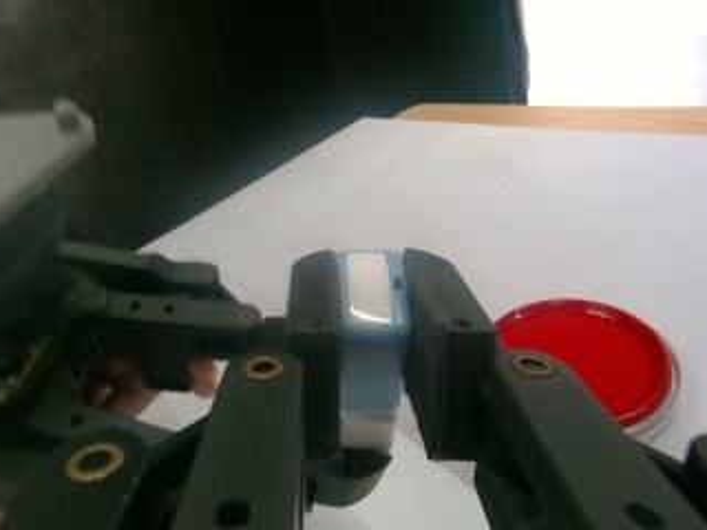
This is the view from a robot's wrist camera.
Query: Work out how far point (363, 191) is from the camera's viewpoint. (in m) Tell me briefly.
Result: The depth is 0.441 meters.
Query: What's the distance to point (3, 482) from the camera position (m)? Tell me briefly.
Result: Depth: 0.101 meters.
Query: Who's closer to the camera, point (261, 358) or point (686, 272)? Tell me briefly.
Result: Point (261, 358) is in front.
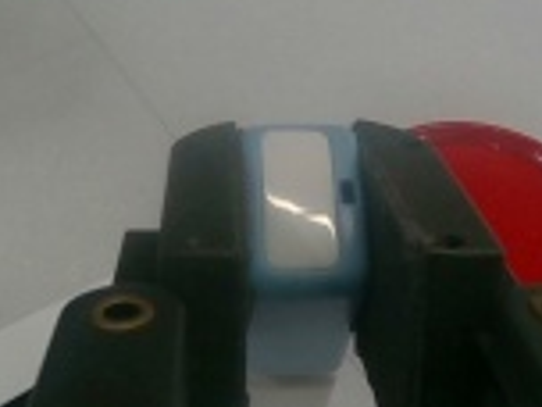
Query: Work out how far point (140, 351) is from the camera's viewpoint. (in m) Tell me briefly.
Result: The depth is 0.067 meters.
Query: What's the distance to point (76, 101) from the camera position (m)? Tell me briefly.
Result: Depth: 0.274 meters.
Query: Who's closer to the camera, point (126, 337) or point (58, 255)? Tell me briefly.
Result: Point (126, 337) is in front.
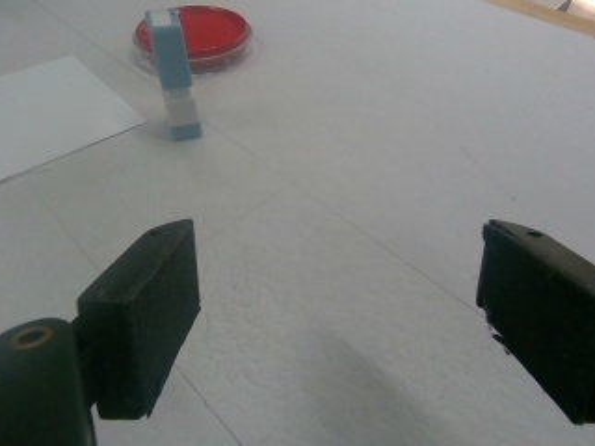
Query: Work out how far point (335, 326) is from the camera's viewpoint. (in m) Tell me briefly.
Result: The depth is 0.147 meters.
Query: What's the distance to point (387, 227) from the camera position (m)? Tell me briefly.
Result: Depth: 0.181 meters.
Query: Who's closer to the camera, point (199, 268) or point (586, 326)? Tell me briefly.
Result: Point (586, 326) is in front.
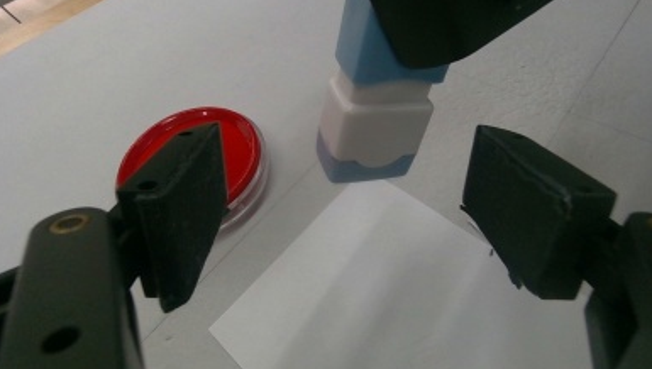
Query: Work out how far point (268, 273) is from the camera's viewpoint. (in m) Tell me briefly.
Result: The depth is 0.163 meters.
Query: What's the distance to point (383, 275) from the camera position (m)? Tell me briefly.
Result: Depth: 0.156 meters.
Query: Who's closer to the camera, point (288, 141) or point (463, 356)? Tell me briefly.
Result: Point (463, 356) is in front.
